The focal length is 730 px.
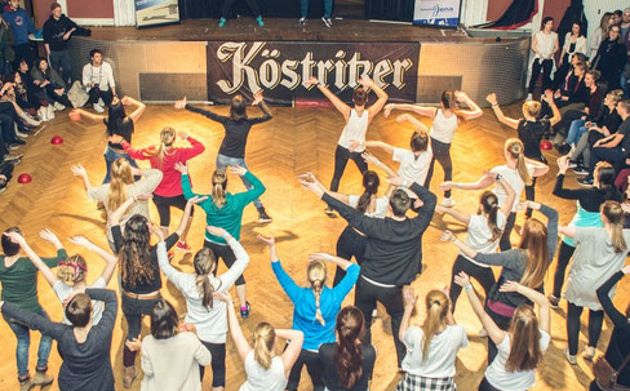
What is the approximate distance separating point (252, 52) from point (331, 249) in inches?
173

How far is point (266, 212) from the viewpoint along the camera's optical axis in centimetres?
777

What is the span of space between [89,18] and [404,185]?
8.19 metres

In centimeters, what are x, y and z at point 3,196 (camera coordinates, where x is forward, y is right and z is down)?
(802, -349, 2)

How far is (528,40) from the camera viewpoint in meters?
11.1

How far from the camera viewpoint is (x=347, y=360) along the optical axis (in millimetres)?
3945

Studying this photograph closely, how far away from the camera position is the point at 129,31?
11.3 meters

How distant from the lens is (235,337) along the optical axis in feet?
13.2

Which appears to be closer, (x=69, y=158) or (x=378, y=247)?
(x=378, y=247)

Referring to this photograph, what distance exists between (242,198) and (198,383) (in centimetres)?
166

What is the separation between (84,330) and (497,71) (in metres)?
8.41

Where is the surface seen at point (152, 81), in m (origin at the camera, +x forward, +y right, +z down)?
(10.77, -2.44, -1.71)

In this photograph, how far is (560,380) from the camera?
5633mm

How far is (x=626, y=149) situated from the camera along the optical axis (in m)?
7.86

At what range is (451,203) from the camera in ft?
24.7

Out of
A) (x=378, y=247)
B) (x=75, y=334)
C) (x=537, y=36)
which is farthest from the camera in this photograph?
(x=537, y=36)

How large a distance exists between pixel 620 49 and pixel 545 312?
6974 mm

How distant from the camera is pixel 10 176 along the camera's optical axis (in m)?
8.43

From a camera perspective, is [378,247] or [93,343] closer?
[93,343]

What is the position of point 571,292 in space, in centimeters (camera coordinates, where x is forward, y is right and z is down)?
(542, 185, 69)

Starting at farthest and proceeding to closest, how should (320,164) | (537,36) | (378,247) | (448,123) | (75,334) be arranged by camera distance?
(537,36), (320,164), (448,123), (378,247), (75,334)

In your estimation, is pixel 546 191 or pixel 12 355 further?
pixel 546 191

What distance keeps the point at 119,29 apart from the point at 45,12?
1357mm
